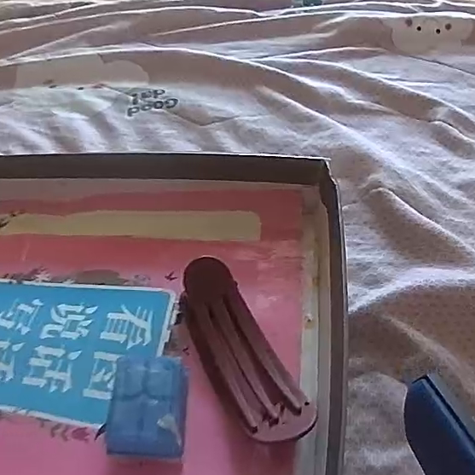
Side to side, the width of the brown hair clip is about 1.2 inches.
